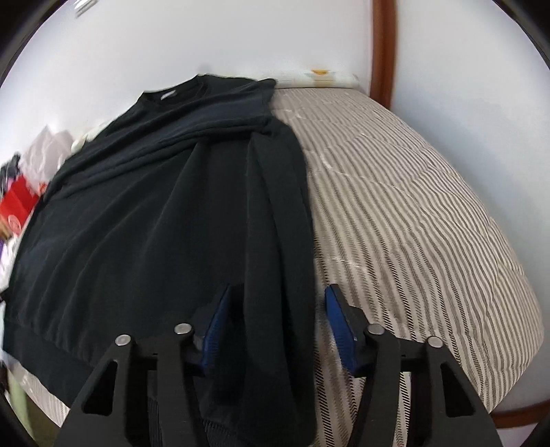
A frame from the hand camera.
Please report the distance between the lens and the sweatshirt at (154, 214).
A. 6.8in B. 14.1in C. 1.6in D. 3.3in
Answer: A
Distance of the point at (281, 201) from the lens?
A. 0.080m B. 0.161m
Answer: B
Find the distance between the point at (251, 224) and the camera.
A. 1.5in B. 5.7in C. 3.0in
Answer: B
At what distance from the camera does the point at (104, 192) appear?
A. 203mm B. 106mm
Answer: A
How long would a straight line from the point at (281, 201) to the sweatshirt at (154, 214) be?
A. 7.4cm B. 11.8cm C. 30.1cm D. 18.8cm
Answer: B
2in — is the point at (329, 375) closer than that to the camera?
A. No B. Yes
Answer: A
